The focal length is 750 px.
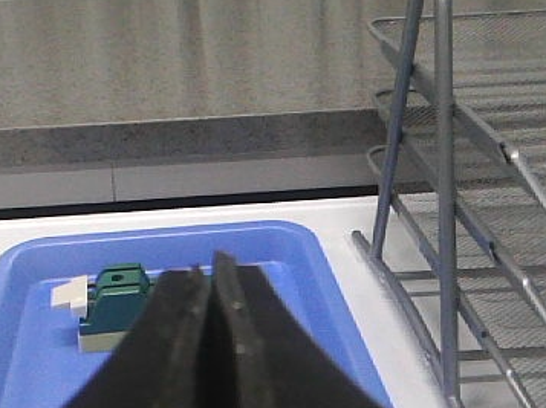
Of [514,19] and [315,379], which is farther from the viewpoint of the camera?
[514,19]

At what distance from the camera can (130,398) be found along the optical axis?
78 mm

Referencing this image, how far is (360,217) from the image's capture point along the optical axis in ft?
2.431

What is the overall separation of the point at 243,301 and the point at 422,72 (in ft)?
1.421

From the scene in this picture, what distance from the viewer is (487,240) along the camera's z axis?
43.2cm

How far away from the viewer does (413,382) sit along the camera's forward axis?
0.534 metres

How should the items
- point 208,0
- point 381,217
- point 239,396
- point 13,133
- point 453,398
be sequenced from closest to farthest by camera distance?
point 239,396
point 453,398
point 381,217
point 13,133
point 208,0

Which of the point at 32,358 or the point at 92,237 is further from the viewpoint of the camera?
the point at 92,237

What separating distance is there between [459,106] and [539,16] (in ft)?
0.911

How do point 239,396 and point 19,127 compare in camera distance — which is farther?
point 19,127

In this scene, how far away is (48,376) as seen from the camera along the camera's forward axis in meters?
0.524

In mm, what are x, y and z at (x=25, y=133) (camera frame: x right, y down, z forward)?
(-237, -67, 698)

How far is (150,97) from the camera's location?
0.770m

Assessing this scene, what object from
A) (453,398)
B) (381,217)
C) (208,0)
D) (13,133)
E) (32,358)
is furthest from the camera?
(208,0)

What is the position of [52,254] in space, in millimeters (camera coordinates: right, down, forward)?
(-186, 43, 627)

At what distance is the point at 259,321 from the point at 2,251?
636 millimetres

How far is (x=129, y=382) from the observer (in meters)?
0.081

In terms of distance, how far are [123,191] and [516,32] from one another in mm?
396

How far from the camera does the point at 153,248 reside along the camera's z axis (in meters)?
0.641

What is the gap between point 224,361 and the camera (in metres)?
0.099

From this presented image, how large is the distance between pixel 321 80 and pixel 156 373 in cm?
75.0

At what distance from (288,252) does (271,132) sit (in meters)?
0.142

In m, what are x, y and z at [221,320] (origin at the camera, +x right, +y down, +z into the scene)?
(-0.007, 0.016, 0.103)
